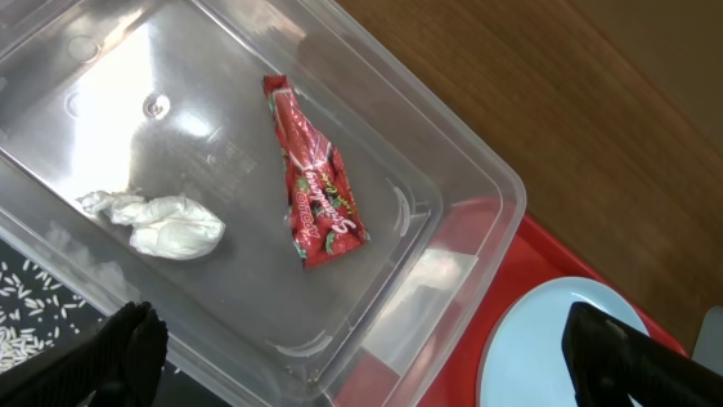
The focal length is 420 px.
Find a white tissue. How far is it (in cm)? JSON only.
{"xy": [165, 219], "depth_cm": 24.8}
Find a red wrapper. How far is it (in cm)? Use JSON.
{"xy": [315, 188], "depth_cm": 29.5}
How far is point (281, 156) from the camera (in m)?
0.305
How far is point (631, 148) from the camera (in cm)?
42.9
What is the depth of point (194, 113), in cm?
29.2
